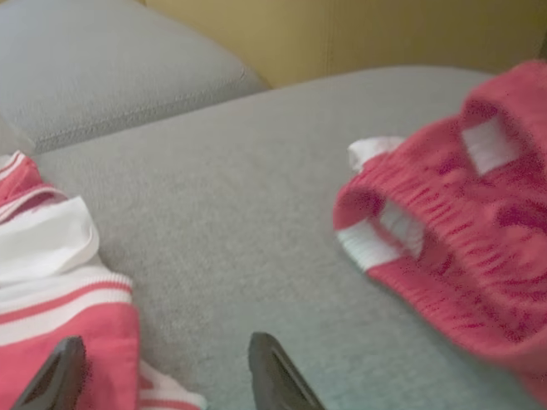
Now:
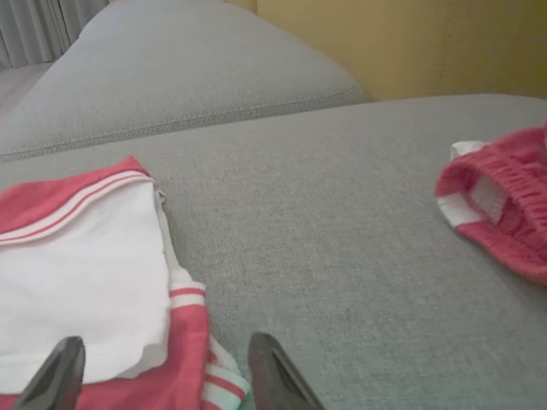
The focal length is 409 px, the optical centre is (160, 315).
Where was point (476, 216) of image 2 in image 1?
[390, 251]
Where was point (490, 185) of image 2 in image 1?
[404, 211]
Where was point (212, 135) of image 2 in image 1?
[76, 158]
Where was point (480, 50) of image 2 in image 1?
[368, 20]
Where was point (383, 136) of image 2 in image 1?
[270, 139]
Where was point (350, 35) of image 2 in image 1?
[235, 17]
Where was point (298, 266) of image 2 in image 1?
[163, 362]
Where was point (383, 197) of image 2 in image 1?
[273, 230]
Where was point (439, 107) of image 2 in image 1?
[332, 92]
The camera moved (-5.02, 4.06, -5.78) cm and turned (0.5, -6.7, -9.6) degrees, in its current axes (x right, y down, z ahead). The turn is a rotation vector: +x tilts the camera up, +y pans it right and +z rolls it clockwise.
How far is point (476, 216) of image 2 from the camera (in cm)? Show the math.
Match in image 1: (390, 251)
Lens distortion: too large to triangulate
Depth ≈ 18.8 cm
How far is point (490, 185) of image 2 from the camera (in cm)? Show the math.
Match in image 1: (404, 211)
Lens distortion: too large to triangulate
Depth ≈ 18.9 cm
